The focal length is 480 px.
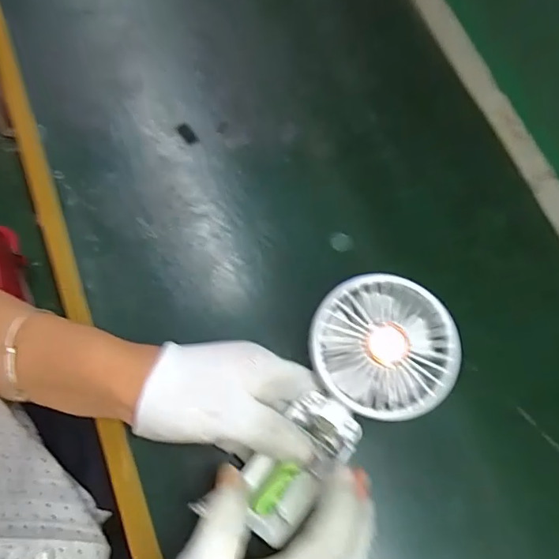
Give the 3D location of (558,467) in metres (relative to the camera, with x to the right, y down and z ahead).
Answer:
(0.199, 0.136, 0.354)

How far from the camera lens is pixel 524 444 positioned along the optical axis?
0.357m

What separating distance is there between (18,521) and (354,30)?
1.927ft

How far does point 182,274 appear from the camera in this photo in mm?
386

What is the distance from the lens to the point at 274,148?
1.415ft

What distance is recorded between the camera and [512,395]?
0.365m

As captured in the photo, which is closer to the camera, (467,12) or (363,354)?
(363,354)

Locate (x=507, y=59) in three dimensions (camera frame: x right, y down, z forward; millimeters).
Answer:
(305, -295, 681)

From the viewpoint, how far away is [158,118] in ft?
1.420

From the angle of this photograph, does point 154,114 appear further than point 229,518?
Yes

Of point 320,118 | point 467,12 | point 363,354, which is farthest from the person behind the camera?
point 467,12

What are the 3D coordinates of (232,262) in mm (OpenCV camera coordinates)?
(-40, -13, 394)

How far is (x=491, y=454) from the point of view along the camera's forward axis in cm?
35.2

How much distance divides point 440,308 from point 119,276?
0.240 meters

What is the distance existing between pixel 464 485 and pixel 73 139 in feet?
1.383

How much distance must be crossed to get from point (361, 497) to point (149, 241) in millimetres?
249

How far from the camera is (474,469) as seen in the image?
34.7 centimetres

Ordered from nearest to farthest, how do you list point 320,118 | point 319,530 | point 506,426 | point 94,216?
point 319,530 < point 506,426 < point 94,216 < point 320,118

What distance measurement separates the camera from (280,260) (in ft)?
1.302

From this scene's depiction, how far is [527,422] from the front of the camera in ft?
1.184

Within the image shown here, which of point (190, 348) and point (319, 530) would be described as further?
point (190, 348)

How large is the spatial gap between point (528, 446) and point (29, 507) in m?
0.369

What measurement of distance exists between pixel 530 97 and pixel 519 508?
58.3 centimetres
